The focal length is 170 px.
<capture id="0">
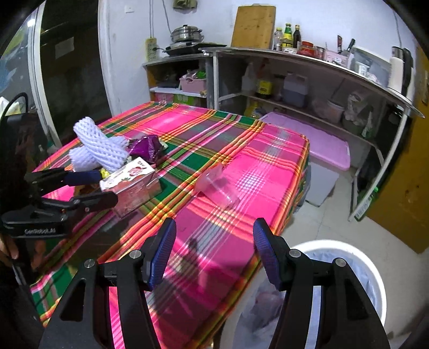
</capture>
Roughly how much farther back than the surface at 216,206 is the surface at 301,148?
9.6cm
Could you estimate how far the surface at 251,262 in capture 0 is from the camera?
14.5cm
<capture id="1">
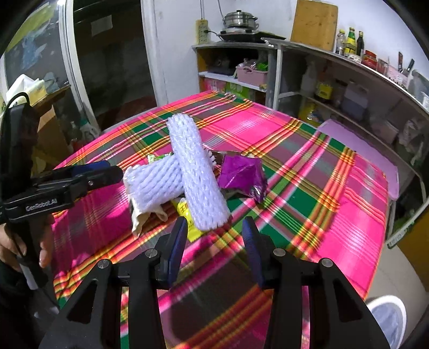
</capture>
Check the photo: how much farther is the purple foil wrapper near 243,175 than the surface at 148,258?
10.6cm
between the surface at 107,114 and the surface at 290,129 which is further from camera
the surface at 107,114
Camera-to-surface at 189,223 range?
16.9cm
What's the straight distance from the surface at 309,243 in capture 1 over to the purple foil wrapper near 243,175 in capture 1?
11.1cm
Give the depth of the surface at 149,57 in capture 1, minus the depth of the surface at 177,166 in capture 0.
70.7cm
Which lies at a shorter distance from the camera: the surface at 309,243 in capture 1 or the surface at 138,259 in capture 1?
the surface at 138,259 in capture 1
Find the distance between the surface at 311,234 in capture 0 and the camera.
68.9cm
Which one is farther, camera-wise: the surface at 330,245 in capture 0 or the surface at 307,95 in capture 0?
the surface at 307,95 in capture 0
